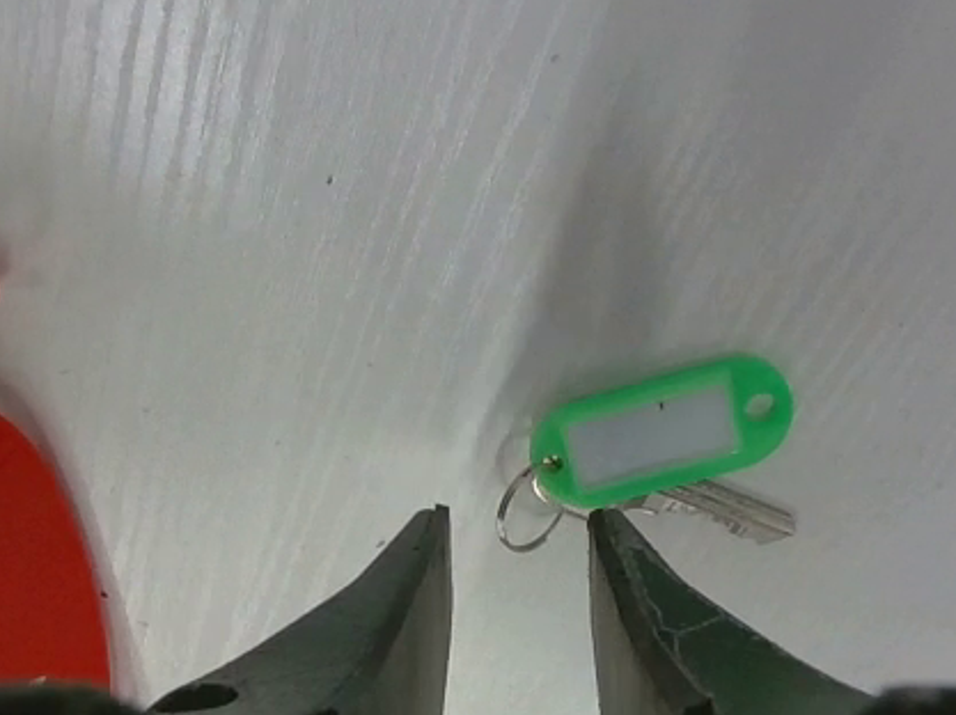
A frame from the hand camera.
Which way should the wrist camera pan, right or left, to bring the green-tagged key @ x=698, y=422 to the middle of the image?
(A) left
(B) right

B

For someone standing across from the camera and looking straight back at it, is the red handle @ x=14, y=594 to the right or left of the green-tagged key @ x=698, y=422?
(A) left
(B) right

B

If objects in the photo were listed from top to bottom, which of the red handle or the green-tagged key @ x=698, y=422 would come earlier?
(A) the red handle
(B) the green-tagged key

B

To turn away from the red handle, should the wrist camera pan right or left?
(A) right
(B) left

A

